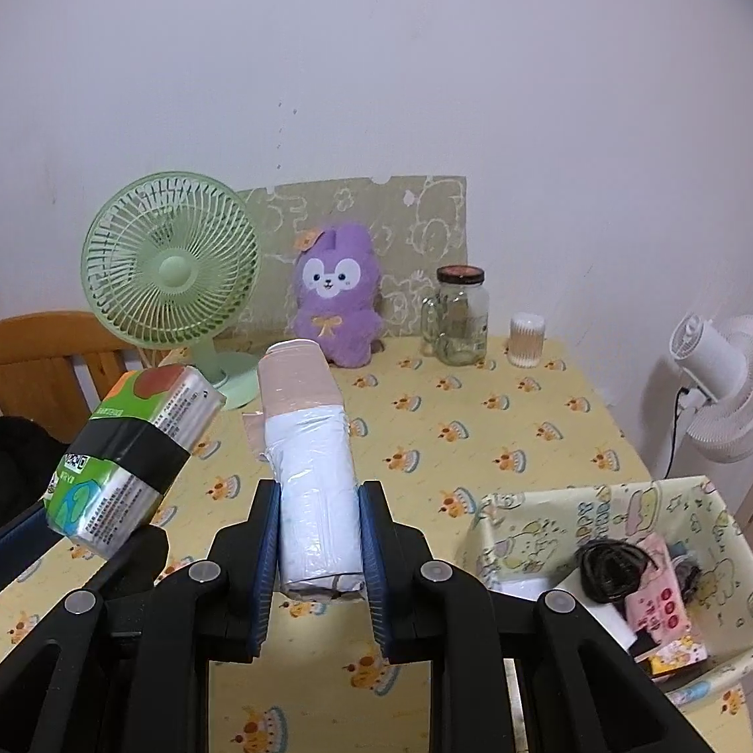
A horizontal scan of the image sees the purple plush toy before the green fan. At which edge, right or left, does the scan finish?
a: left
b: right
a
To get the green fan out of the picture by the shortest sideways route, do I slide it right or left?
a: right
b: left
b
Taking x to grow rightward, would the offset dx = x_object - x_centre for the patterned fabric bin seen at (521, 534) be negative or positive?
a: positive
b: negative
a
